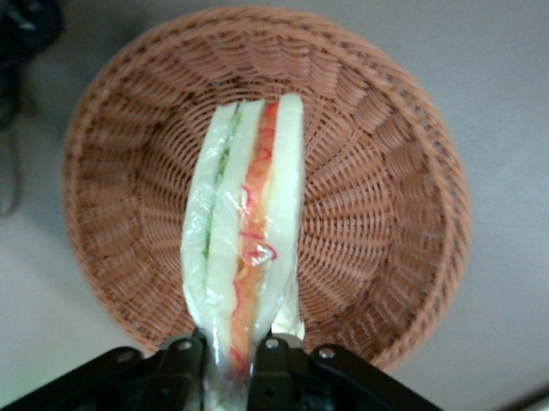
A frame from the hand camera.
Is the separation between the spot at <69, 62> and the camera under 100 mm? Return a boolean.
false

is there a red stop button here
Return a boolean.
false

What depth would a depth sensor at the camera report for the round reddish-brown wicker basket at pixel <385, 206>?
253 mm

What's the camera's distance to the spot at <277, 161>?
138 mm

